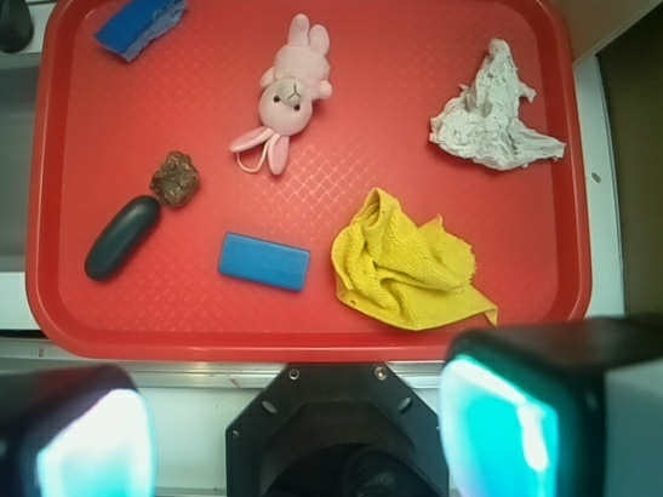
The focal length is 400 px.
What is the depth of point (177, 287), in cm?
28.0
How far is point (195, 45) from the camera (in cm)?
29.3
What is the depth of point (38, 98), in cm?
28.0
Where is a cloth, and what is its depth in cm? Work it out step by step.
Location: (404, 266)
Edge pixels: (394, 327), (442, 222)
Size in pixels = √((442 - 394)² + (327 - 222)²) = 115 px
Physical size ≈ 7.7 cm
Distance = focal length × physical size / size in pixels = 400 × 7.7 / 115 = 26.8 cm
